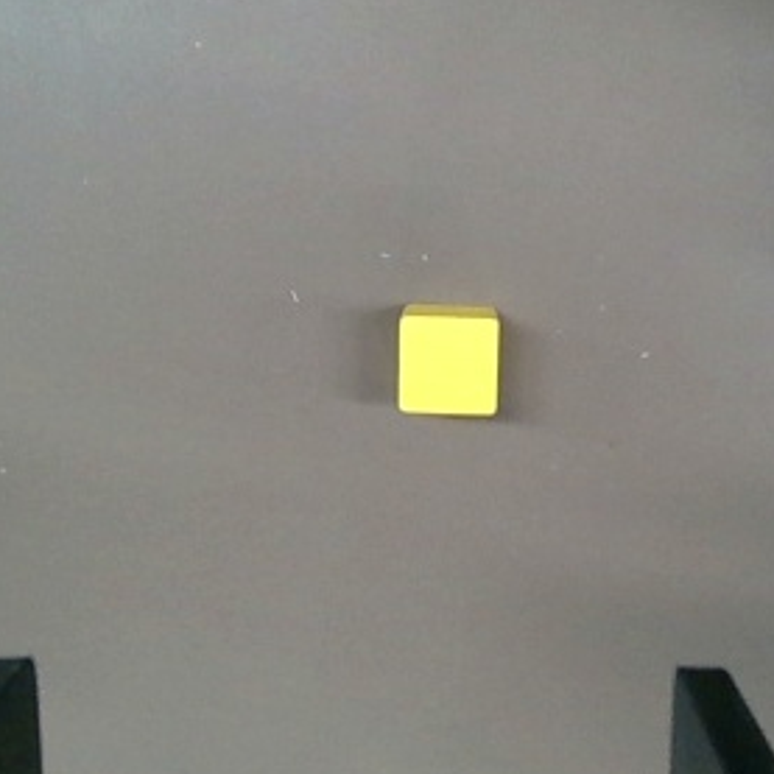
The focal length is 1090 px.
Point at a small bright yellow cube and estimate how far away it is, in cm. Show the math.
Pixel: (445, 339)
Opposite edges: (449, 305), (449, 414)
Size in pixels = 414 - 305 = 109 px
Real size ≈ 5.5 cm
Depth = focal length * real size / size in pixels = 1090 * 5.5 / 109 = 55.0 cm
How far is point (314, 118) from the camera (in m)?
0.578
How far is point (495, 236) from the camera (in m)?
0.583
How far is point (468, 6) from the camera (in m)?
0.568
